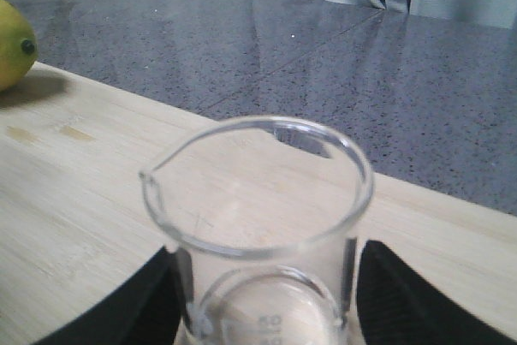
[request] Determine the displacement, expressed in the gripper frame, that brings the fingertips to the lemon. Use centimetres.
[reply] 14.6 cm left; 4.9 cm up; 15.3 cm forward
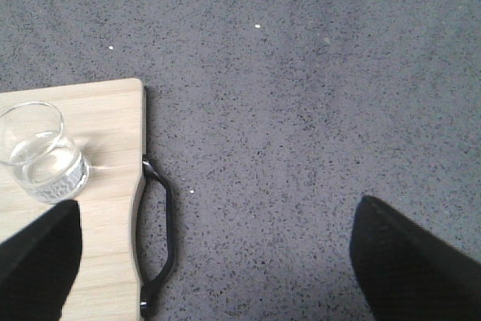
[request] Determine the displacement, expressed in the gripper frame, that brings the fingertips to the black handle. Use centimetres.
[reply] 4.3 cm left; 11.6 cm down; 9.9 cm forward
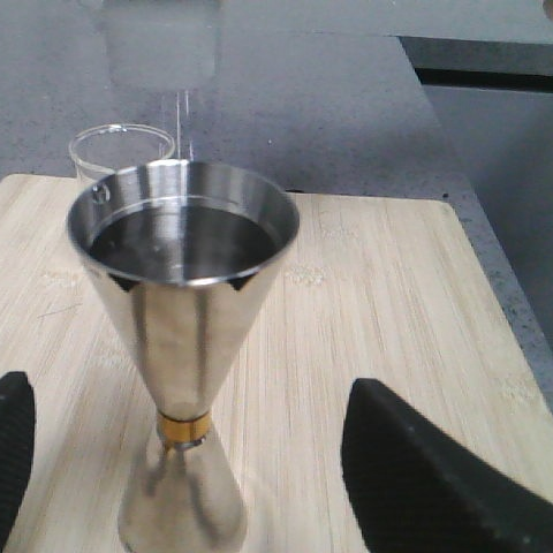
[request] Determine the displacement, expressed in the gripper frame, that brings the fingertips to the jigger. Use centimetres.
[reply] 0.2 cm left; 2.7 cm up; 3.1 cm forward
